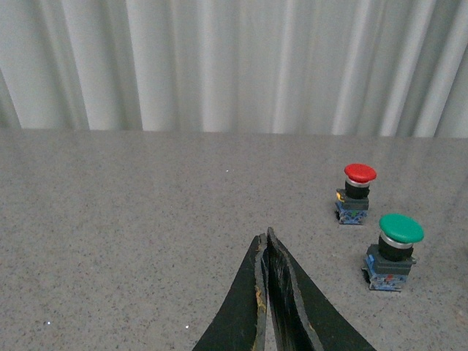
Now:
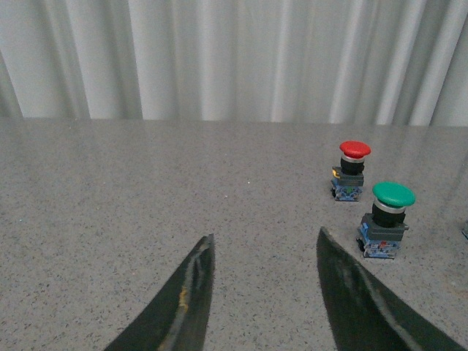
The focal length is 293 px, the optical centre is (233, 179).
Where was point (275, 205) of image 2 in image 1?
[278, 229]
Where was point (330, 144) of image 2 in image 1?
[334, 158]
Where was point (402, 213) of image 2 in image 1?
[410, 248]
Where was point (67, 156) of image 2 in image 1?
[66, 172]
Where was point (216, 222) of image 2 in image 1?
[217, 249]
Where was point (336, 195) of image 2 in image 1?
[340, 218]
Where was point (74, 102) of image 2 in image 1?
[73, 112]
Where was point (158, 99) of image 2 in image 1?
[158, 110]
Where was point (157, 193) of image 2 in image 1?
[157, 215]
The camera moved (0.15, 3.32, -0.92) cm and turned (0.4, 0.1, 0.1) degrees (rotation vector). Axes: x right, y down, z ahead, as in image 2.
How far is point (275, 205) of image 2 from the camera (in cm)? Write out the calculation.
Match in image 1: (278, 229)
Lens distortion: small
With the camera's turn undone = (278, 229) rotated by (-0.4, -0.1, -0.1) degrees = (278, 231)
Disparity in y = 231 − 205 = 26 px
Pixels from centre = 231 − 179 = 52 px
Depth = (focal length × move down − pixels from centre × move ahead) ÷ disparity = (293 × 3.32 − 52 × (-0.92)) ÷ 26 = (972.76 − (-47.84)) ÷ 26 = 1020.6 ÷ 26 = 39.3 cm
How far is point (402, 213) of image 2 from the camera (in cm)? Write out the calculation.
Match in image 1: (410, 248)
Lens distortion: small
With the camera's turn undone = (410, 248) rotated by (-0.4, -0.1, -0.1) degrees = (410, 250)
Disparity in y = 250 − 213 = 37 px
Pixels from centre = 250 − 179 = 71 px
Depth = (focal length × move down − pixels from centre × move ahead) ÷ disparity = (293 × 3.32 − 71 × (-0.92)) ÷ 37 = (972.76 − (-65.32)) ÷ 37 = 1038.08 ÷ 37 = 28.1 cm
